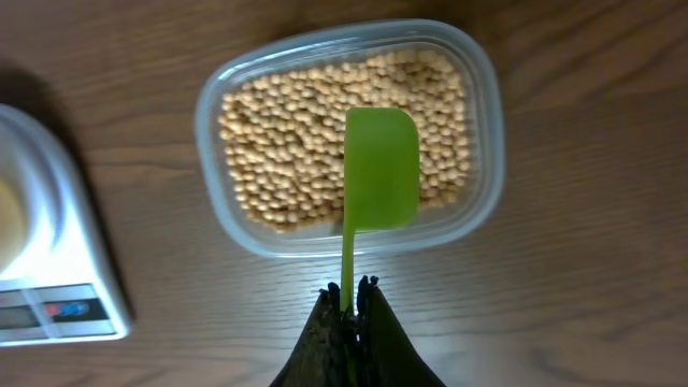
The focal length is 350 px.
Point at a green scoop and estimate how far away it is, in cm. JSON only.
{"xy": [381, 167], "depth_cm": 10.7}
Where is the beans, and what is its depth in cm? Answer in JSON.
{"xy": [282, 151], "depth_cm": 20.6}
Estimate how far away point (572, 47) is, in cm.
21.9
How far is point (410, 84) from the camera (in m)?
0.194
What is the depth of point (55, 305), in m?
0.306
